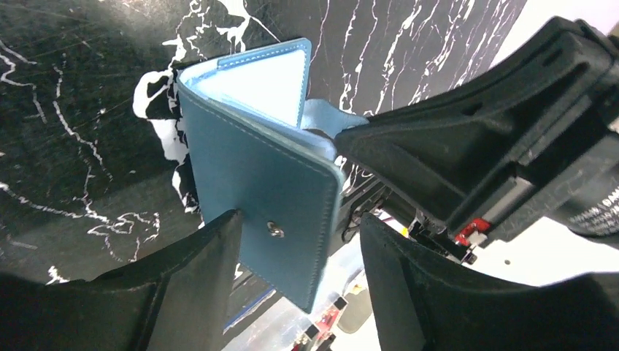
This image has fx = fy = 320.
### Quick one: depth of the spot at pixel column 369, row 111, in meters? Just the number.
0.284

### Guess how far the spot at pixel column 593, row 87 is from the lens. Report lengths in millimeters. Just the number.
112

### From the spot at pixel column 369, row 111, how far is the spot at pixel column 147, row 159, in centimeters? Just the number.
19.9

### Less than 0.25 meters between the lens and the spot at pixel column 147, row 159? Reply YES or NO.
YES

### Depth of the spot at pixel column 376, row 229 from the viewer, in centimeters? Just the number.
11.9

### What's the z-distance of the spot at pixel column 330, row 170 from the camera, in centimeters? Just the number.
9.6

